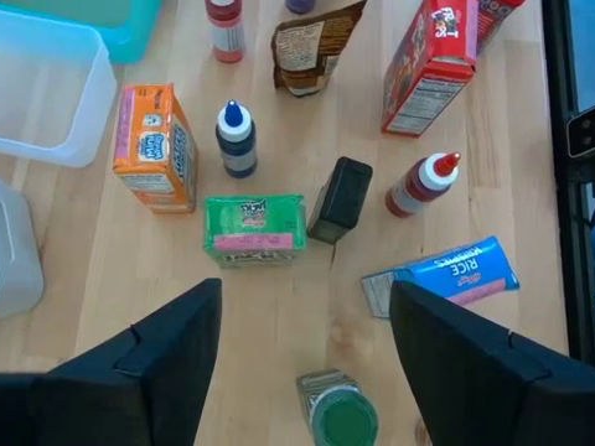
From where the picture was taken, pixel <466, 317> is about 3.3 inches away.
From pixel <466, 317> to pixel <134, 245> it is 14.2 inches.
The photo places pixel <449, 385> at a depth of 3.1 inches.
